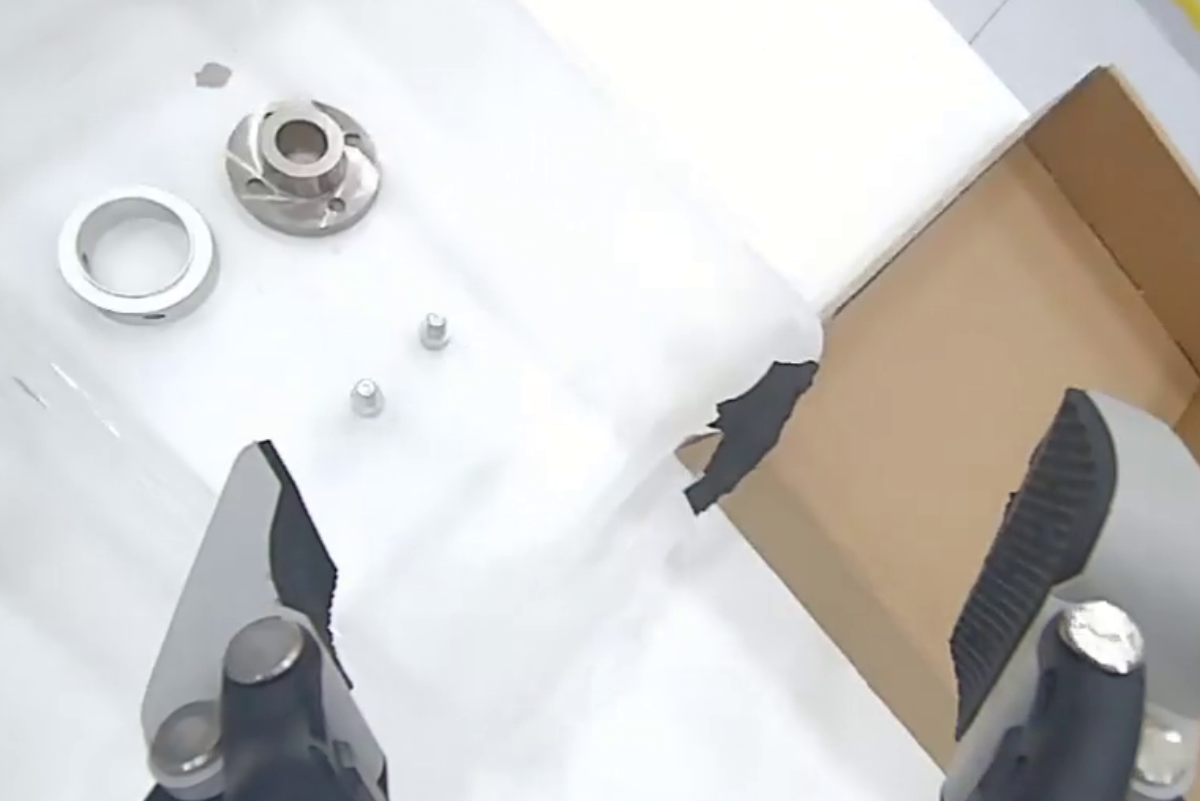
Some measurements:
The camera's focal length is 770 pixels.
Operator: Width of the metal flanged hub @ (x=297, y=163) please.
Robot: 5.6 centimetres
